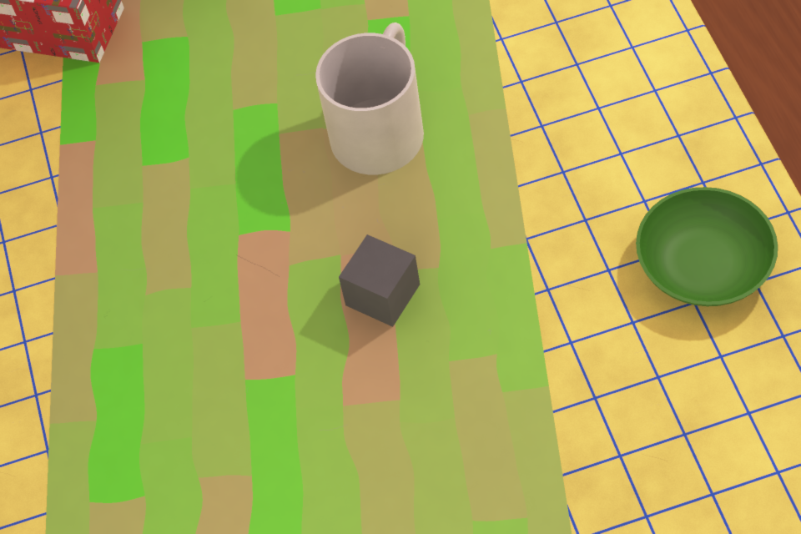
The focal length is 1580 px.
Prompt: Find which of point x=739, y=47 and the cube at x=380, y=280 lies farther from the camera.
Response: Point x=739, y=47

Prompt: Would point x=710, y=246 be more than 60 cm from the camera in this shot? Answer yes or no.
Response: Yes

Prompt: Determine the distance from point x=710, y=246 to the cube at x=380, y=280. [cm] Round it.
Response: Around 27 cm

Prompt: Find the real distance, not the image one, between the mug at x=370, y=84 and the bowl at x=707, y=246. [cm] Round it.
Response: Around 32 cm

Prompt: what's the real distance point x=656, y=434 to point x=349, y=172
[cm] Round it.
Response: Around 35 cm

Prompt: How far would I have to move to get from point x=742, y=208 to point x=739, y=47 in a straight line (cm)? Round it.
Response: Around 102 cm

